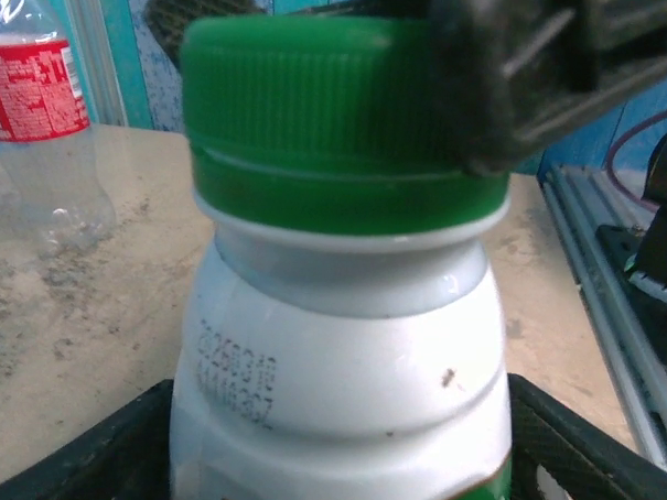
Depth estimate for the white bottle at column 335, row 370, please.
1. 71 mm
2. 46 mm
3. 29 mm
2
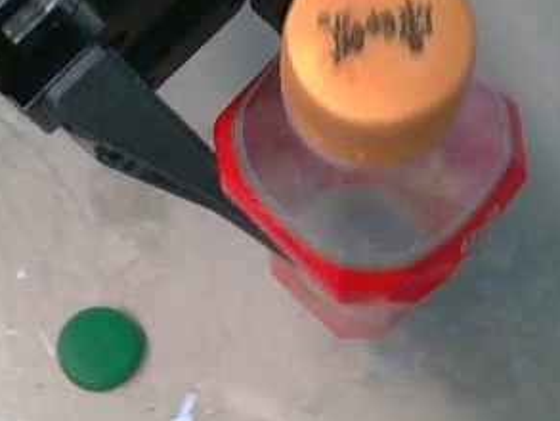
Depth estimate for the orange cap at column 375, row 54, please.
1. 112 mm
2. 60 mm
1
